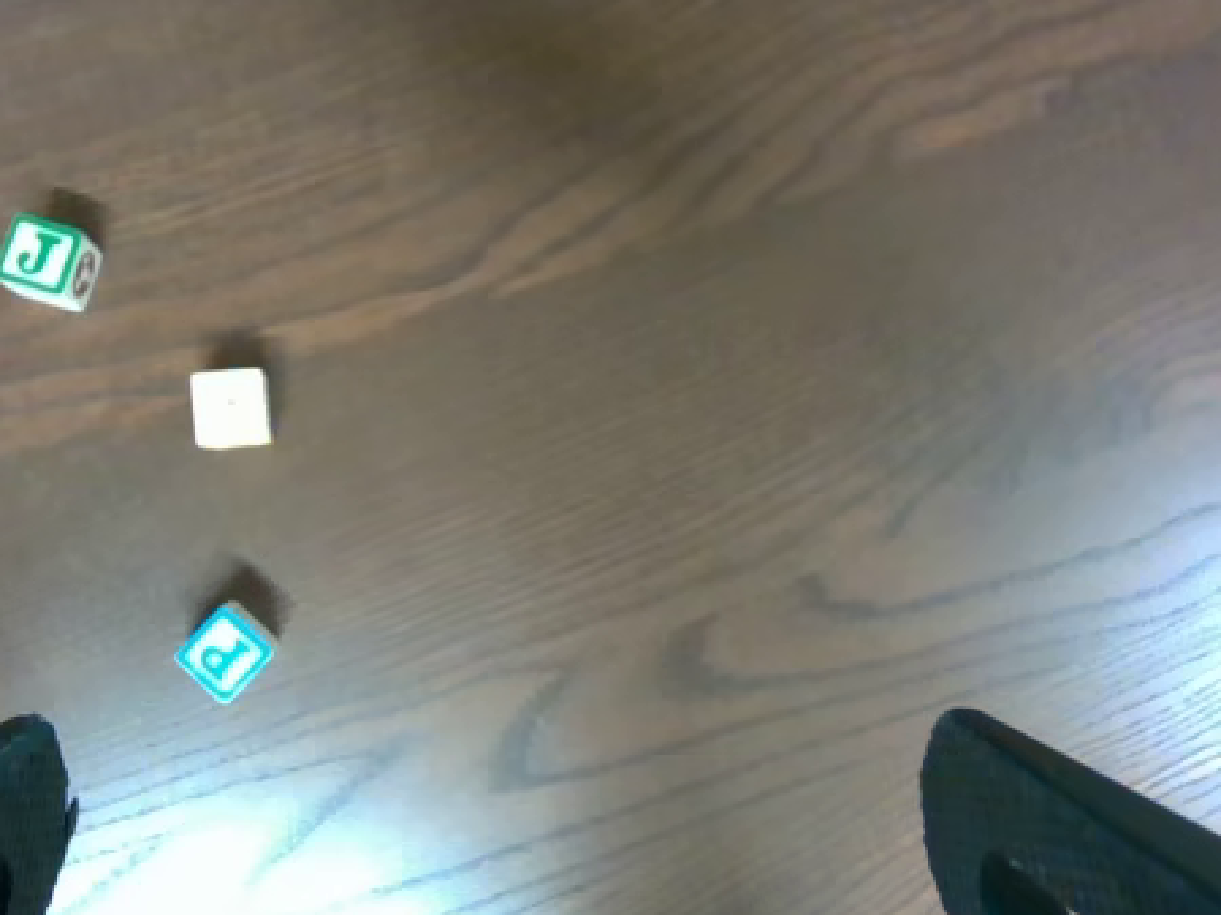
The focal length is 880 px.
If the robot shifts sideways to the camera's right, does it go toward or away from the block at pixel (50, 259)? away from
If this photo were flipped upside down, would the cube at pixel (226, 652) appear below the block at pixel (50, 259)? no
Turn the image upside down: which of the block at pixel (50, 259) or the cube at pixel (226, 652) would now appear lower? the block
